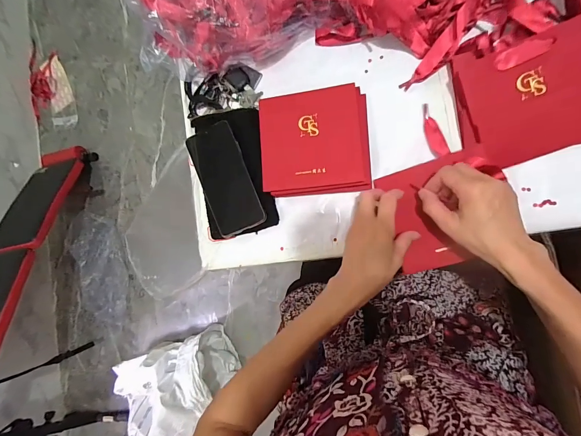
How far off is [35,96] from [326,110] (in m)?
1.806

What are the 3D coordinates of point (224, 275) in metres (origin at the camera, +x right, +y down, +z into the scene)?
(-0.302, 0.263, 1.378)

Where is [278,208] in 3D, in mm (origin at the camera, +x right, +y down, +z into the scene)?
(-19, -15, 467)

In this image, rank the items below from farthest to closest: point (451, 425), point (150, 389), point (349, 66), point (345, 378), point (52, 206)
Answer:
1. point (52, 206)
2. point (150, 389)
3. point (349, 66)
4. point (345, 378)
5. point (451, 425)

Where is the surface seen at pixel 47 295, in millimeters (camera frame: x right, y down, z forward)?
(-1244, 394, 1535)

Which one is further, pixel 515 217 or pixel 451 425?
pixel 515 217

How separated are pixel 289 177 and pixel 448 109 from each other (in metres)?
0.237

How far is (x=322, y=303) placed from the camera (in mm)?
360

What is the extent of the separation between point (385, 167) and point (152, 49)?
16.50 inches

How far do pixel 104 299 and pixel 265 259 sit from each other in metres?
1.367

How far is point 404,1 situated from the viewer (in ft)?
1.245

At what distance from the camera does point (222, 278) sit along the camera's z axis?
1386 millimetres

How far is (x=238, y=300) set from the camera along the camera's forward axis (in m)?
1.362

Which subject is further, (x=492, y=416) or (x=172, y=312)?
(x=172, y=312)

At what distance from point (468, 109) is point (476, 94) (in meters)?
0.019

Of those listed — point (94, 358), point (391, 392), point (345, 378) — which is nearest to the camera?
point (391, 392)

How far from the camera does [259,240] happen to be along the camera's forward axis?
47.1 cm

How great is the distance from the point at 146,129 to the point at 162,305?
0.858 metres

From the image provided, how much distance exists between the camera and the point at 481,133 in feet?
1.252

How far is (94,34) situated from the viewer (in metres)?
1.578

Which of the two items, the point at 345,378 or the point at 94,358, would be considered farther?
the point at 94,358

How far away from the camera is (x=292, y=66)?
1.546 ft

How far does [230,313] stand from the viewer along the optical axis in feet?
4.493
